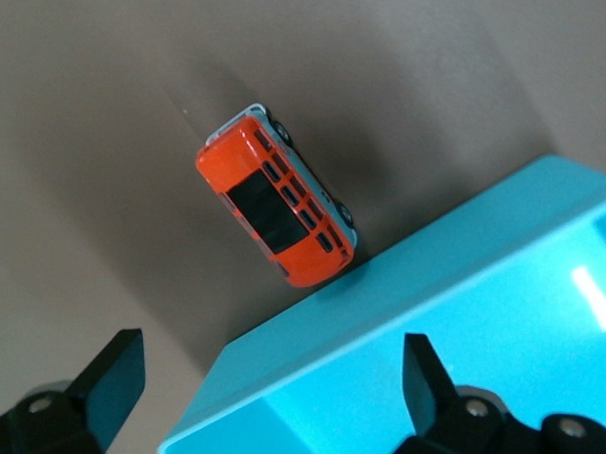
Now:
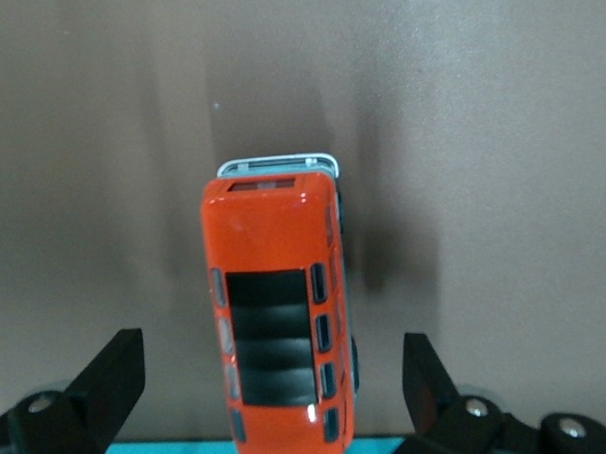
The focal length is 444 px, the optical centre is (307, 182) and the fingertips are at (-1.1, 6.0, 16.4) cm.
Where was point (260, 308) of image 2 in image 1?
[250, 199]
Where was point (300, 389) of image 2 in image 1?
[294, 230]
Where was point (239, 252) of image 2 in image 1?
[226, 177]
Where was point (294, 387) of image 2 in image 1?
[291, 230]
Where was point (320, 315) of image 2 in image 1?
[282, 186]
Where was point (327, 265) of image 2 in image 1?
[272, 160]
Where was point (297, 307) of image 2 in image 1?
[267, 188]
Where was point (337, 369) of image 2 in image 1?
[313, 213]
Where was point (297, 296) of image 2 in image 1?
[263, 183]
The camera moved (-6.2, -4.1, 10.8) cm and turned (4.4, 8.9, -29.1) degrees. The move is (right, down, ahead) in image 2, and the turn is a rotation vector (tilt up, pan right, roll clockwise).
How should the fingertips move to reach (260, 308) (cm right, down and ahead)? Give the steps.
Match in image 1: (250, 199)
Lens distortion: small
Corrected for the turn = (250, 199) rotated by (-4.4, -8.9, 29.1) degrees = (171, 184)
Disparity in y = 184 - 308 = -124 px
Pixels from centre = 184 - 182 = 2 px
Depth = (focal length * move down - pixels from centre * move ahead) / disparity = (444 * (-4.1) - 2 * 10.8) / (-124) = (-1820.4 - 21.6) / (-124) = -1842 / (-124) = 14.9 cm
Right of the camera = (x - centre x) * depth / focal length = (260 - 307) * 14.9 / 444 = -1.6 cm
Down from the camera = (y - centre y) * depth / focal length = (308 - 182) * 14.9 / 444 = 4.2 cm
Offset = (right, down, depth) - fingertips = (-1.6, 4.2, 14.9) - (-1.1, 6.0, 16.4) = (-0.5, -1.8, -1.5) cm
Would closing now pinch that exact spot? no
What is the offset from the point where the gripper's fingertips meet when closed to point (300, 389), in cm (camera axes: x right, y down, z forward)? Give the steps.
Match in image 1: (294, 230)
Lens distortion: small
Corrected for the turn = (294, 230) rotated by (-4.4, -8.9, 29.1) degrees = (195, 234)
Disparity in y = 234 - 389 = -155 px
Pixels from centre = 234 - 182 = 52 px
Depth = (focal length * move down - pixels from centre * move ahead) / disparity = (444 * (-4.1) - 52 * 10.8) / (-155) = (-1820.4 - 561.6) / (-155) = -2382 / (-155) = 15.4 cm
Right of the camera = (x - centre x) * depth / focal length = (300 - 307) * 15.4 / 444 = -0.2 cm
Down from the camera = (y - centre y) * depth / focal length = (389 - 182) * 15.4 / 444 = 7.2 cm
Offset = (right, down, depth) - fingertips = (-0.2, 7.2, 15.4) - (-1.1, 6.0, 16.4) = (0.9, 1.2, -1.0) cm
Would closing now pinch that exact spot? maybe
